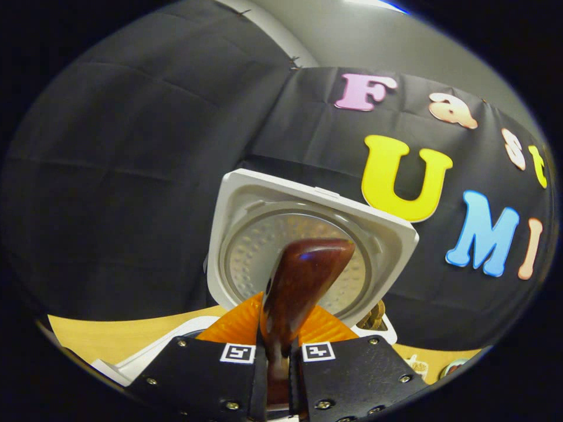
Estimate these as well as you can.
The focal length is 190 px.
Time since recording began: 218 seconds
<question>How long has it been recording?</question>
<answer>It has been recording for 218 seconds.</answer>
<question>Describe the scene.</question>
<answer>A black gripper with orange fingers holds a glossy, dark red-brown object in front of an open white appliance with a round metal inner lid. Behind it hangs a dark cloth with colourful letters spelling "Fast UMI". Part of a light wood-coloured surface shows near the bottom.</answer>
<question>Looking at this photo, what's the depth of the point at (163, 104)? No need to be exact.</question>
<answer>491 millimetres from the camera.</answer>
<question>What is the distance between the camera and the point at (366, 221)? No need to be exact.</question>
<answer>About 168 millimetres from the camera.</answer>
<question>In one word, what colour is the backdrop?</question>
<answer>Black</answer>
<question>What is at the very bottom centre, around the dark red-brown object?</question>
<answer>A black gripper with square markers</answer>
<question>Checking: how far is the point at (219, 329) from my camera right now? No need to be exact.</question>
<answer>Close to 79 millimetres.</answer>
